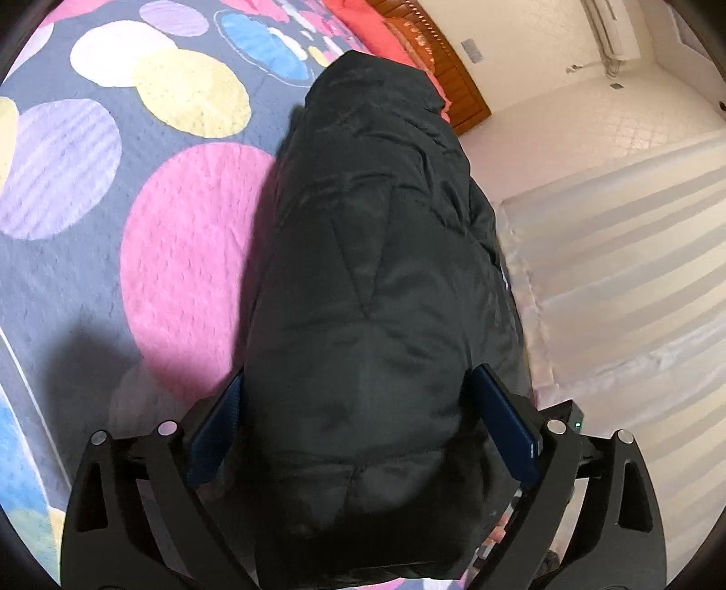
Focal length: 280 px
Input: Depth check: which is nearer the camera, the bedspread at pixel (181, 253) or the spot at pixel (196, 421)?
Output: The spot at pixel (196, 421)
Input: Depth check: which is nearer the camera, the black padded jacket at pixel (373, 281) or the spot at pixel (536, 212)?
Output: The black padded jacket at pixel (373, 281)
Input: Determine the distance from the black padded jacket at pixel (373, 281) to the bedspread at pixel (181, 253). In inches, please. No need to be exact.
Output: ~3 in
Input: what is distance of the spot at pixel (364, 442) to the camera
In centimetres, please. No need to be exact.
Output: ~8 cm
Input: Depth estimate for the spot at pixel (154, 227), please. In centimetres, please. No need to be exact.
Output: ~9 cm
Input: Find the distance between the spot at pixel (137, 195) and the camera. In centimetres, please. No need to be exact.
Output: ~9 cm
